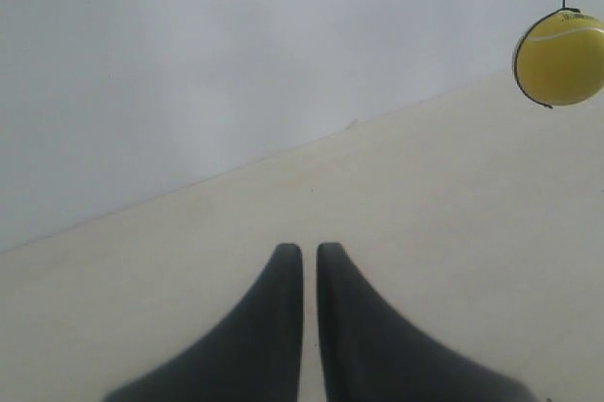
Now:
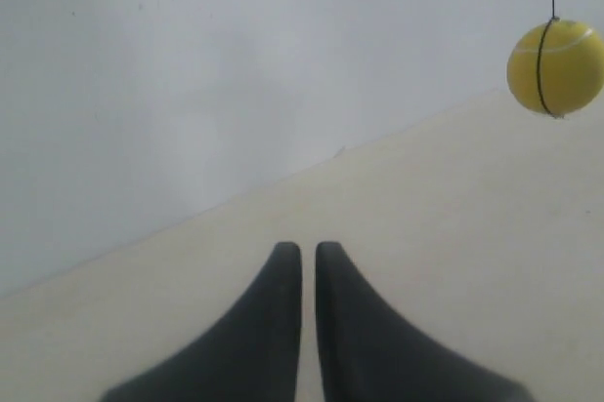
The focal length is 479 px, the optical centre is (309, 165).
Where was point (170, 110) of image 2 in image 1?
[186, 69]
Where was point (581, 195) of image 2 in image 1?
[599, 178]
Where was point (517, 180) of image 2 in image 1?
[535, 160]
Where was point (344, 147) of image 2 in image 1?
[359, 118]
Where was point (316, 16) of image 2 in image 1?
out of view
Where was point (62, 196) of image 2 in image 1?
[74, 149]
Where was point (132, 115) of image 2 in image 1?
[147, 71]
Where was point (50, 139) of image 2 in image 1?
[64, 90]
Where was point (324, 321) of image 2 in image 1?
on the gripper
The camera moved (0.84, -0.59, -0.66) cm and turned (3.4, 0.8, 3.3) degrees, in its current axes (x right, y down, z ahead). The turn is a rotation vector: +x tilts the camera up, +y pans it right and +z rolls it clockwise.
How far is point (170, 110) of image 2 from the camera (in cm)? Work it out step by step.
Match in image 1: (186, 69)
Lens distortion: small
With the camera's turn undone = (186, 69) rotated by (-3.4, -0.8, -3.3) degrees = (176, 105)
Disparity in x = 176 − 170 = 6 px, too small to triangulate
Depth ≈ 59.2 cm
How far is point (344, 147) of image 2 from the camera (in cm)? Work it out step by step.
Match in image 1: (359, 118)
Lens distortion: small
With the camera's turn undone = (359, 118) rotated by (-3.4, -0.8, -3.3) degrees = (350, 144)
Disparity in x = 350 − 344 = 6 px, too small to triangulate
Depth ≈ 72.8 cm
